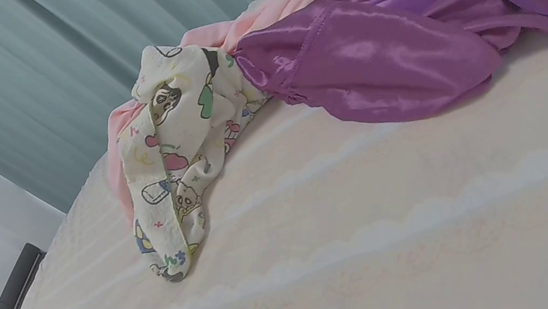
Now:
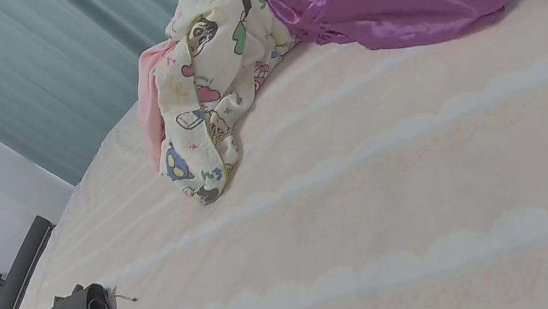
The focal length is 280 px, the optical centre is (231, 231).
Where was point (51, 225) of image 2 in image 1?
[41, 254]
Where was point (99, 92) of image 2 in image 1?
[88, 122]
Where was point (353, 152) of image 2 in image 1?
[311, 258]
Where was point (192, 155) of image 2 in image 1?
[156, 236]
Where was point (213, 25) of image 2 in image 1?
[177, 92]
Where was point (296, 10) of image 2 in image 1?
[264, 71]
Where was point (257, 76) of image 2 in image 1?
[227, 137]
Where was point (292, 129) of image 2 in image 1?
[256, 212]
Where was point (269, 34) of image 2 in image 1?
[239, 92]
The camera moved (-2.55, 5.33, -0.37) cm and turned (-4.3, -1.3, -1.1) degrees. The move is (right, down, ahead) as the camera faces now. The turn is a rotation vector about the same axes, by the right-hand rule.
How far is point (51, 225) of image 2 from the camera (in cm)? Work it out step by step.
Same point in image 1: (41, 254)
Lens distortion: too large to triangulate
Depth ≈ 241.8 cm
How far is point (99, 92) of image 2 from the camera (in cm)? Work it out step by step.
Same point in image 1: (88, 122)
Lens distortion: too large to triangulate
Depth ≈ 171.1 cm
